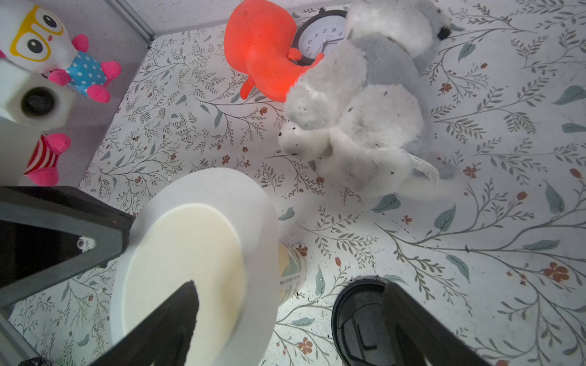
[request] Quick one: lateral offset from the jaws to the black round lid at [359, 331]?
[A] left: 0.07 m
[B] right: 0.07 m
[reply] B
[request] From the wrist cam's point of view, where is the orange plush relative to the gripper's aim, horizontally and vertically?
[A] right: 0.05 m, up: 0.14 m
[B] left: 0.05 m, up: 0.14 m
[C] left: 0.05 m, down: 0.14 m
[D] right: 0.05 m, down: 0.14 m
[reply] B
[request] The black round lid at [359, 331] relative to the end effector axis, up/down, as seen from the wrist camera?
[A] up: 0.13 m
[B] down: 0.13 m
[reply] B
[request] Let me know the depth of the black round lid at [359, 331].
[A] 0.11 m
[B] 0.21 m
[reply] B
